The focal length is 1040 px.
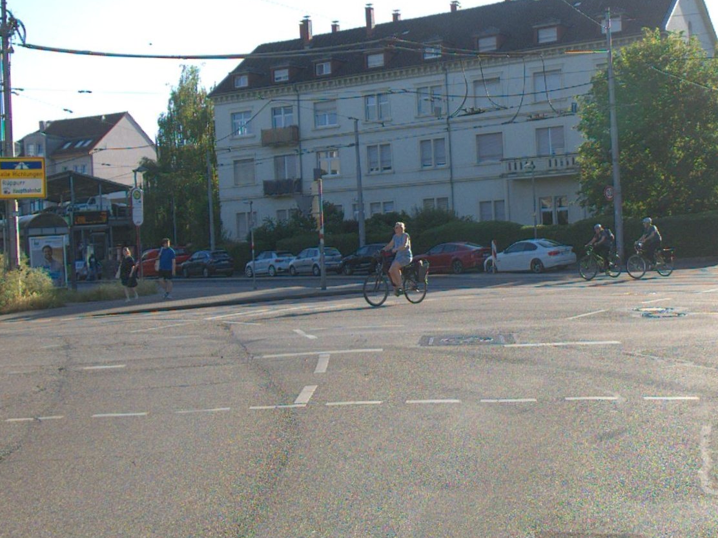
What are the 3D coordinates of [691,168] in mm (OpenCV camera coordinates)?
(16157, -4648, 49489)

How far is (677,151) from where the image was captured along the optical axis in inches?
2092

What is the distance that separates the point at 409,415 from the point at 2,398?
15.5ft

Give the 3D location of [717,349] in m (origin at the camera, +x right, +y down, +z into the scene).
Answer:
(4.17, 0.91, 11.90)

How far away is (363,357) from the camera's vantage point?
1251cm

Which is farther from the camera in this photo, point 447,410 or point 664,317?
point 664,317

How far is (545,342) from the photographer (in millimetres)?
13187

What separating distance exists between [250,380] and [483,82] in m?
60.7

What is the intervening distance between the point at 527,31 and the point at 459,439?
65.5m

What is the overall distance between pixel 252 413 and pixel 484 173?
62169 mm

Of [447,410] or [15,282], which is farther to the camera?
[15,282]

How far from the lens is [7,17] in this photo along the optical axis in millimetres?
33255

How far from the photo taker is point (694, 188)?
1837 inches

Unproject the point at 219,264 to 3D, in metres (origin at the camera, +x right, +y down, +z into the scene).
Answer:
(-8.69, -0.25, 66.54)

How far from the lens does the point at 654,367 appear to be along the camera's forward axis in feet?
35.7

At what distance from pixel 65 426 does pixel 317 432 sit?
2399 millimetres

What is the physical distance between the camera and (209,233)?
76.9 m

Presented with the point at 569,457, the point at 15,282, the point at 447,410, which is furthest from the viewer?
the point at 15,282

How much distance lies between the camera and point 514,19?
73.0 m

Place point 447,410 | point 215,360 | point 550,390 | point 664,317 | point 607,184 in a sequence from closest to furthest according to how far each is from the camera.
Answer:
point 447,410 < point 550,390 < point 215,360 < point 664,317 < point 607,184

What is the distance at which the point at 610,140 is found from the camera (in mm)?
48155

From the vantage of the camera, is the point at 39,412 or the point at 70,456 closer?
the point at 70,456

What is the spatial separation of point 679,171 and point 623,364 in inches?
1531
